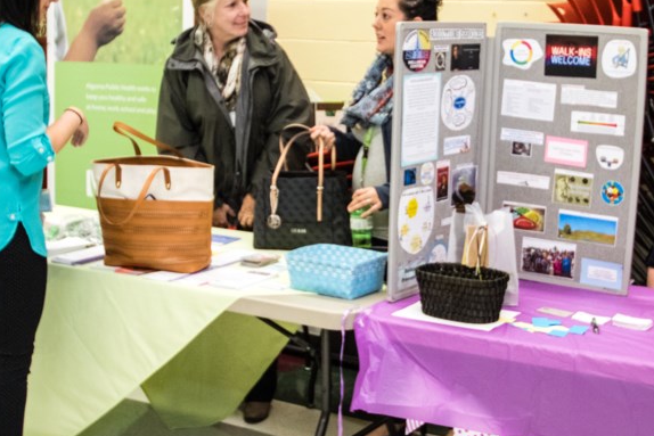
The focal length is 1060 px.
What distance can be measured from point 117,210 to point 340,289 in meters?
0.71

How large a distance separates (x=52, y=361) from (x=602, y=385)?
5.45 ft

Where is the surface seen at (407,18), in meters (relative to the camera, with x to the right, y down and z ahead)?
(0.25, -0.61, 3.25)

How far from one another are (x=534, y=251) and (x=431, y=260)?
313 millimetres

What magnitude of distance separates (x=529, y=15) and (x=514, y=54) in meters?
1.04

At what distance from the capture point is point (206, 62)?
3.78 m

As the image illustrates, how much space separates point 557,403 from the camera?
240cm

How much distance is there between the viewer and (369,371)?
264 cm

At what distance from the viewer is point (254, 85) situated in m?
3.76

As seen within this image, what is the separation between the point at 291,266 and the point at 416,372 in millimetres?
470

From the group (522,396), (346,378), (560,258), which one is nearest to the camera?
(522,396)

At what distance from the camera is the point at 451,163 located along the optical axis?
2.84 metres

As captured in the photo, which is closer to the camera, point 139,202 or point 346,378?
point 139,202

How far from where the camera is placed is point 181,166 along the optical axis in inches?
117

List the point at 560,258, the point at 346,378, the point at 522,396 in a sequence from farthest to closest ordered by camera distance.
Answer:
the point at 346,378 > the point at 560,258 > the point at 522,396

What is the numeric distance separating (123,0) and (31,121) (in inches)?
91.2

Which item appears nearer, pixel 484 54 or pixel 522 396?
pixel 522 396

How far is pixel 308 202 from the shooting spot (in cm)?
313

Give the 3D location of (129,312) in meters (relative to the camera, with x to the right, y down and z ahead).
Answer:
(-0.55, 0.26, 2.99)

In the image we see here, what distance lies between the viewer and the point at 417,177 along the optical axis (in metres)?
2.71

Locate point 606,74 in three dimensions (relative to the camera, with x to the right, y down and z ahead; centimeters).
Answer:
(73, -38, 274)

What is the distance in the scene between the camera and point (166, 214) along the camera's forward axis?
2986mm

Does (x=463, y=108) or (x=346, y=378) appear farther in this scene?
(x=346, y=378)
